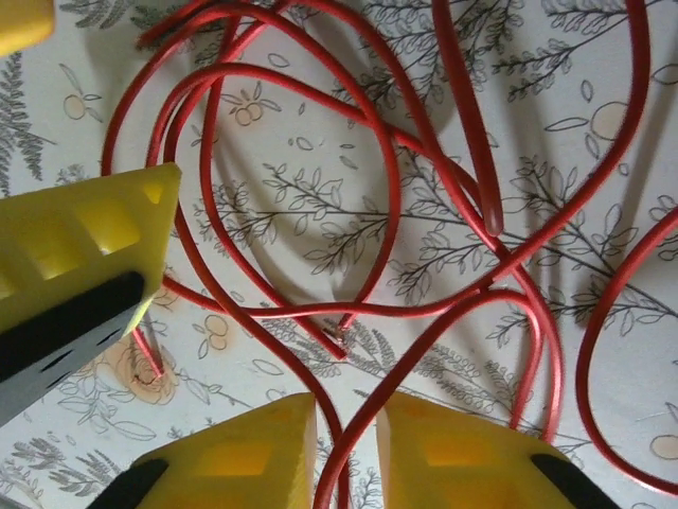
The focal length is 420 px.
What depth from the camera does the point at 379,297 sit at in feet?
0.409

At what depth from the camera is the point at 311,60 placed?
11.2 centimetres

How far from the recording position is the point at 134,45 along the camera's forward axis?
0.125 metres

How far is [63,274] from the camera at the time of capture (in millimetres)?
67

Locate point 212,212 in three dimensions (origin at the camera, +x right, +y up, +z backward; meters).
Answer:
(-0.041, 0.013, -0.129)

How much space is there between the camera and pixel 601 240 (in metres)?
0.104

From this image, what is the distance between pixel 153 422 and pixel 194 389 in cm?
2.9

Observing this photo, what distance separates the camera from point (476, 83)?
0.336ft

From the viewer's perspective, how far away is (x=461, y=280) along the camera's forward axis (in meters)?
0.116

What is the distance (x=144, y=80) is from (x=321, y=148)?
5.9 cm

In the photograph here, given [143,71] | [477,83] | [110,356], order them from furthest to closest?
[110,356], [143,71], [477,83]

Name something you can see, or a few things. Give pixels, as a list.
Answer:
- red cable [466, 118]

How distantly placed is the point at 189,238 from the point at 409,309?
0.072 metres

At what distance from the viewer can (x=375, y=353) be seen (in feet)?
0.426

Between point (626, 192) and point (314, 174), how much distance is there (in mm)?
80

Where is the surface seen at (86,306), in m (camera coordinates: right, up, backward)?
(-0.042, -0.009, -0.068)

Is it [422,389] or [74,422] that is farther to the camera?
[74,422]

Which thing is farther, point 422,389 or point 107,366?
point 107,366
